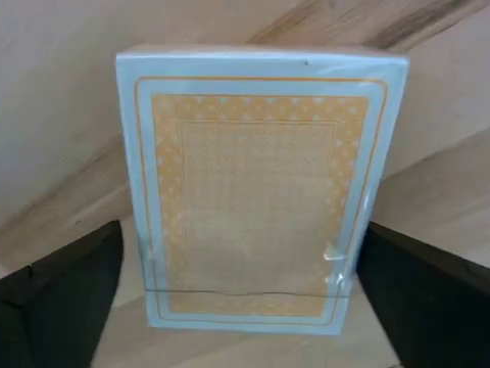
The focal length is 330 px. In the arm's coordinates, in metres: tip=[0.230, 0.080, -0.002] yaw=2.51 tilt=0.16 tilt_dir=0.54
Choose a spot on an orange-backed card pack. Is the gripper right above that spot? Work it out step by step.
Orange-backed card pack: pixel (254, 184)
Where the gripper would land: (246, 238)
Offset right in the picture ≈ 0.000 m
Offset up in the picture ≈ 0.027 m
Picture right, in the arm's axes = (cos(yaw), sin(yaw)) = (cos(2.51), sin(2.51)) = (-0.807, 0.590)
Picture up, in the arm's axes = (-sin(yaw), cos(yaw)) = (-0.590, -0.807)
Move = offset right · picture right + offset up · picture up = 0.000 · (-0.807, 0.590) + 0.027 · (-0.590, -0.807) = (-0.016, -0.022) m
Target = tip + move = (0.230, 0.080) + (-0.016, -0.022) = (0.214, 0.058) m
Length of the move = √((-0.016)² + (-0.022)²) = 0.027 m
Lined up (within 0.02 m)? 0.027 ≥ 0.02, so no
